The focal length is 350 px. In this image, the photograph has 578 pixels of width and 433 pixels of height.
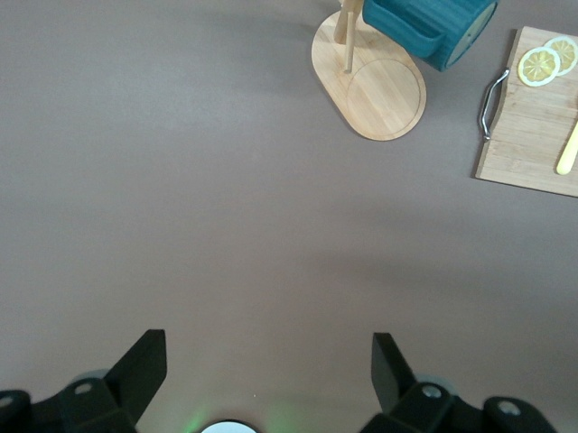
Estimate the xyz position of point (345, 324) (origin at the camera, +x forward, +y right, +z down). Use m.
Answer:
(0.653, 0.100, 0.195)

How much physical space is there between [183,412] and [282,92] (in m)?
0.64

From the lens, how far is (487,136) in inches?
22.64

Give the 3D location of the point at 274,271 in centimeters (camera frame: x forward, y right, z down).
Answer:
(63.5, -3.2, 9.4)

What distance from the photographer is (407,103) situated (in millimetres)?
567

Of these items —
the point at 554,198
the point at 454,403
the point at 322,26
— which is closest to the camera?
the point at 454,403

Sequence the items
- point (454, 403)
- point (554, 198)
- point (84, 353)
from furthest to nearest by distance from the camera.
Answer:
1. point (84, 353)
2. point (554, 198)
3. point (454, 403)

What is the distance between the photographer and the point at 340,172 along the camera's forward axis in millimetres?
599

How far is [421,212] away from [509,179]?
6.02 inches

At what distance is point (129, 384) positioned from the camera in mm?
118

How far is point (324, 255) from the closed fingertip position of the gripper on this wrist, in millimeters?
469

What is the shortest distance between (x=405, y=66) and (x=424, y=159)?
154 mm

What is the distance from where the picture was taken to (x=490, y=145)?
57.3 cm

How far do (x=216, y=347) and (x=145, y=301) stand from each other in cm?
15.8

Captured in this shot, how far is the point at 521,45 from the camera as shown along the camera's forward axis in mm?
542

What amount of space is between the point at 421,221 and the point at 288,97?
312mm

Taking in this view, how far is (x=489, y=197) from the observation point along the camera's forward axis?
0.60 meters

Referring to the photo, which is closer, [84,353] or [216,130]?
[216,130]

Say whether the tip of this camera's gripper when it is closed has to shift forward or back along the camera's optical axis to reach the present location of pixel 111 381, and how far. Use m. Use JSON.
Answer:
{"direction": "back", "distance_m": 0.049}

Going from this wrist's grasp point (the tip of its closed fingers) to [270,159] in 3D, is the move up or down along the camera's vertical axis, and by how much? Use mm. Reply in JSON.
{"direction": "up", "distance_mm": 166}

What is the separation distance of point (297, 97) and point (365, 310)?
0.40 metres

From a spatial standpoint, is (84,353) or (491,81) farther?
(84,353)

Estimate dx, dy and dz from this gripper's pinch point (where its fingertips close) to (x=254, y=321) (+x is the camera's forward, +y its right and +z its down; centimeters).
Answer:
(49.0, -6.0, 12.7)

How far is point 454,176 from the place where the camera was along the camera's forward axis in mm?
599

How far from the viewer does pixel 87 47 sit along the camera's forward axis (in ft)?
1.85

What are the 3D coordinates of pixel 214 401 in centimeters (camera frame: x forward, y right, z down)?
(68.9, -15.3, 36.0)

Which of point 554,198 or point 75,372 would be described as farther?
point 75,372
